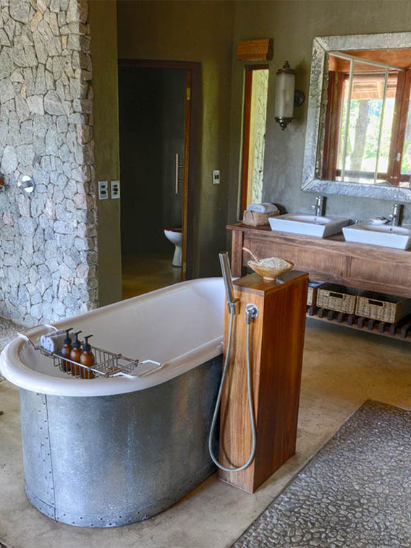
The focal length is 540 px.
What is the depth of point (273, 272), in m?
2.371
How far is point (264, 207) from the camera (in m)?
4.645
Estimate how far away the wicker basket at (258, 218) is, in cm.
457.4
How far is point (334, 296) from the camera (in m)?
4.281
